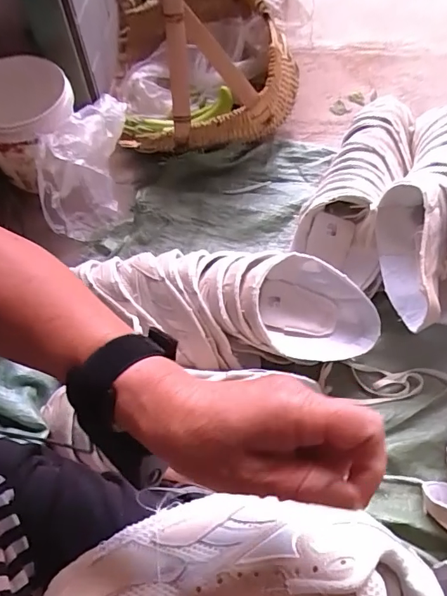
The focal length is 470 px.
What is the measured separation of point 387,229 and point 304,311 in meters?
0.249

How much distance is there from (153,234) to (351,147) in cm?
42.5

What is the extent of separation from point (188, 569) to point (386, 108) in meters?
0.910

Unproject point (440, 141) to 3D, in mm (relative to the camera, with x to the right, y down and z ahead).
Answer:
(392, -281, 847)

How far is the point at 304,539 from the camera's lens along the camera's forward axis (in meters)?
0.278

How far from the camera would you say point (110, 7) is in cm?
105.3

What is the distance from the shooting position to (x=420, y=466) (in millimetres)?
704

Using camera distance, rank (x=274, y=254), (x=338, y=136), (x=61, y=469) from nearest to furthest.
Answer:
1. (x=61, y=469)
2. (x=274, y=254)
3. (x=338, y=136)

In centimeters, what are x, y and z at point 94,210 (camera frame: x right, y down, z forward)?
(-25.9, -17.5, 97.1)

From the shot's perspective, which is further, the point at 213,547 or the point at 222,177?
the point at 222,177

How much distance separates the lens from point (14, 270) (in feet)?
0.945

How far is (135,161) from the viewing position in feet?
3.449

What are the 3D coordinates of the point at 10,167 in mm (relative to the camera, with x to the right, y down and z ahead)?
(-410, -250, 941)

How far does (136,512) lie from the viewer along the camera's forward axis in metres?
0.341

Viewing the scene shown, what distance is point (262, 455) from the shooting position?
231 mm

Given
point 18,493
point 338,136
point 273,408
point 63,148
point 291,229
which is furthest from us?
point 338,136

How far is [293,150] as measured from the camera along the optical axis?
41.57 inches

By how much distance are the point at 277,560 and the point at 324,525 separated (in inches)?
1.58

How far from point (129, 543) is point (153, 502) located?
0.124 feet

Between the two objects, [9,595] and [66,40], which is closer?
[9,595]

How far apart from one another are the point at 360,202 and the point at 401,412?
36.0 centimetres

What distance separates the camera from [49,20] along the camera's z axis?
875 millimetres

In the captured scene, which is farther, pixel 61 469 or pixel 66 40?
pixel 66 40
